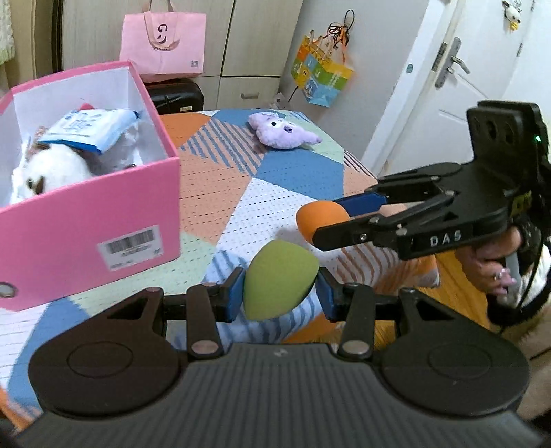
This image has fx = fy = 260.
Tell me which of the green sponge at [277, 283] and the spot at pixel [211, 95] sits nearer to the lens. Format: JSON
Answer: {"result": "green sponge at [277, 283]"}
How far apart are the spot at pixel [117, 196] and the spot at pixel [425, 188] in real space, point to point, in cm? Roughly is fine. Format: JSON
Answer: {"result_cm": 23}
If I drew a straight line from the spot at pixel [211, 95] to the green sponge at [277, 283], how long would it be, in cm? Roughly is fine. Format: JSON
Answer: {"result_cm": 116}
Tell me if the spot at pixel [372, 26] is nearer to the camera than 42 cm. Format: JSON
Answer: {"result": false}
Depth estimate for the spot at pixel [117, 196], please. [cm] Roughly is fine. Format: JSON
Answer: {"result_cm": 13}
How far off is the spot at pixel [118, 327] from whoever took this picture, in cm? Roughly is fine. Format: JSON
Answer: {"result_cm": 6}
